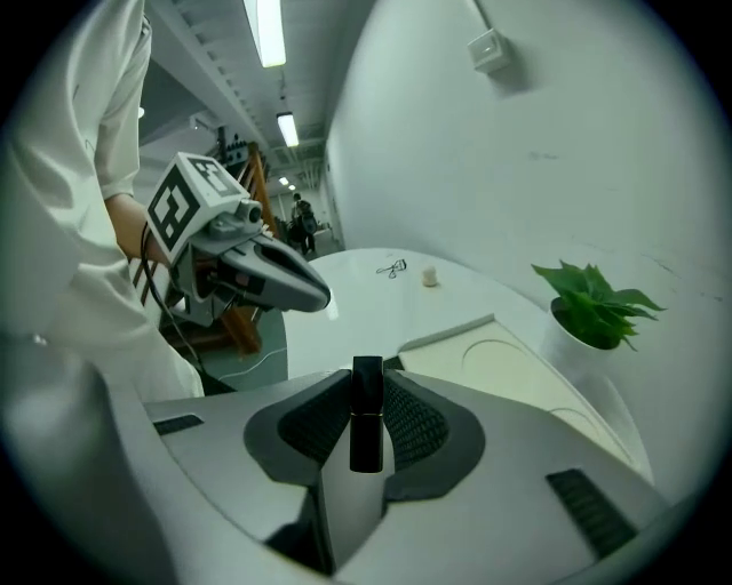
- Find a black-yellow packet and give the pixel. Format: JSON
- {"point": null}
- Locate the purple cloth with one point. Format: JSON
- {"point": null}
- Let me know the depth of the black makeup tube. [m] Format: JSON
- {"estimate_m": 0.100}
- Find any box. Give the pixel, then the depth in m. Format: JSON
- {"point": [509, 365], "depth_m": 0.140}
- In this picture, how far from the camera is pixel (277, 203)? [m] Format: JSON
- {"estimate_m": 3.775}
